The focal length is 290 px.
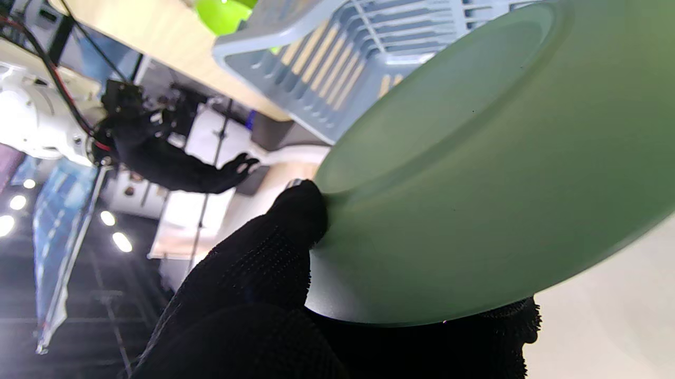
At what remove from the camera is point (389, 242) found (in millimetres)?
86

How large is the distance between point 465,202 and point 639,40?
56mm

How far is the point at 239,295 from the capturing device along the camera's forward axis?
64 millimetres

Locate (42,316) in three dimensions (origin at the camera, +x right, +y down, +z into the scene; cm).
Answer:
(-127.8, 54.3, 126.9)

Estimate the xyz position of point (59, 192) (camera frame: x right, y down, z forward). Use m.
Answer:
(-1.613, -0.016, 1.711)

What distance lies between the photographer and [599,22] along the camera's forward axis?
73 mm

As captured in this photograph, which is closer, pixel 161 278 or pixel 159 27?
pixel 159 27

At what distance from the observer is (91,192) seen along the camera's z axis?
1235 mm

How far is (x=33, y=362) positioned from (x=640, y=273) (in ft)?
12.782

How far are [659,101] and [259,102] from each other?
1.024 m

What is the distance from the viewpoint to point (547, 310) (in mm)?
412

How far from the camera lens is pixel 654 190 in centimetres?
6.0

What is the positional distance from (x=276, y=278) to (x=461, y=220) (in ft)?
0.162

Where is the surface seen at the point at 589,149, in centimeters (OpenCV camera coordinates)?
(5.9, -1.0, 6.4)

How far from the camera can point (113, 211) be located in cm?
407.0

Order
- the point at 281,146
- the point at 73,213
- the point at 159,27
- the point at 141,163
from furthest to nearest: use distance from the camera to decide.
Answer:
the point at 73,213 → the point at 281,146 → the point at 159,27 → the point at 141,163

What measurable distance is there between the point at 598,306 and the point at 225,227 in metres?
1.115

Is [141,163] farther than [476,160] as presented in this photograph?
Yes

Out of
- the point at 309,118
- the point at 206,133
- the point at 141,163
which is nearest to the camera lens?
the point at 141,163

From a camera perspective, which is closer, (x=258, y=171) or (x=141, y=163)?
(x=141, y=163)

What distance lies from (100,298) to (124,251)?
0.821 metres

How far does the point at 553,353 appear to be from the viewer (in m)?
0.393

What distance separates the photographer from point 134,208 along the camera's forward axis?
3.964 metres
